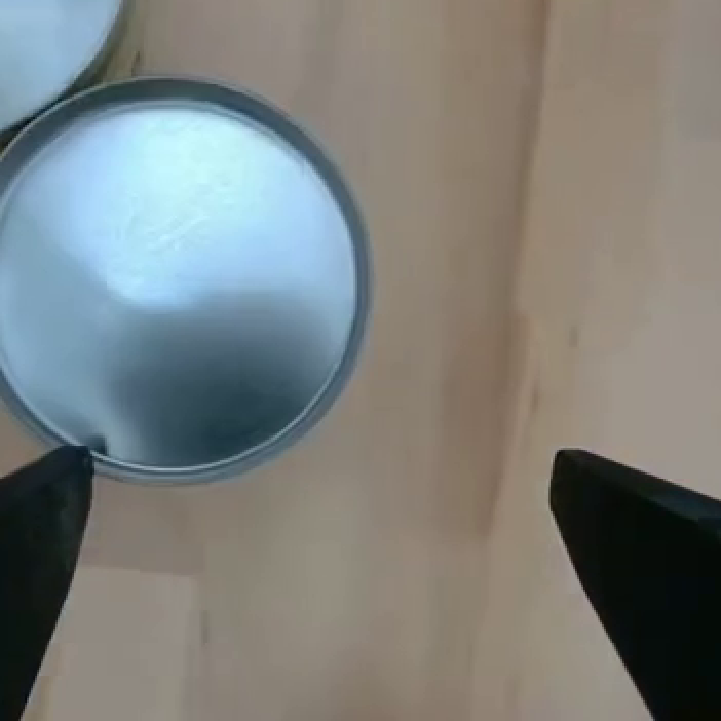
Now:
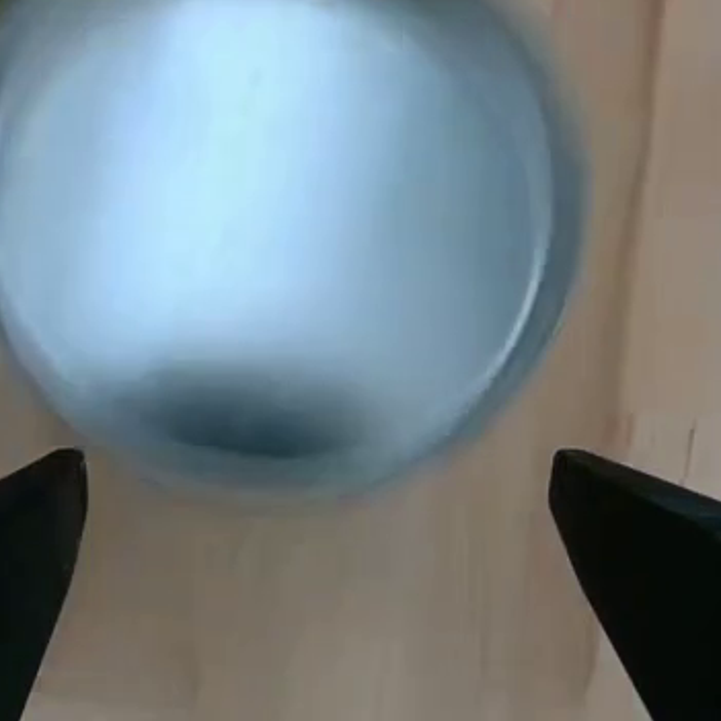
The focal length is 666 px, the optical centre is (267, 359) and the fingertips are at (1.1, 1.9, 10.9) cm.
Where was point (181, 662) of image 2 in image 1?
[190, 546]
